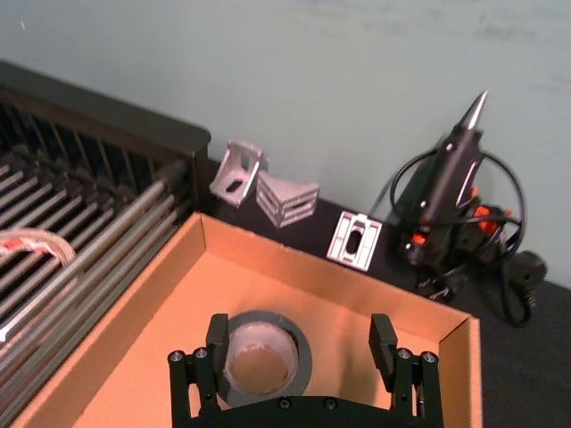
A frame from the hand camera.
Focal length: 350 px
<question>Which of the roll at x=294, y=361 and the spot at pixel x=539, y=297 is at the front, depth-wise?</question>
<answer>The roll at x=294, y=361.</answer>
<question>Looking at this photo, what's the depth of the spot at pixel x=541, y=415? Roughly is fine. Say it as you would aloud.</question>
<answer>Nine inches.</answer>
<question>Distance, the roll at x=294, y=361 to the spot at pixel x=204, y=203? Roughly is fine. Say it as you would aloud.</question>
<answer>Five inches.</answer>
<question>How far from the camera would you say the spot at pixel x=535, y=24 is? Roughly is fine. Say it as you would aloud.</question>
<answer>Eight inches.</answer>
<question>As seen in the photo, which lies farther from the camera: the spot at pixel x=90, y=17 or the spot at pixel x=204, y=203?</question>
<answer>The spot at pixel x=90, y=17.</answer>
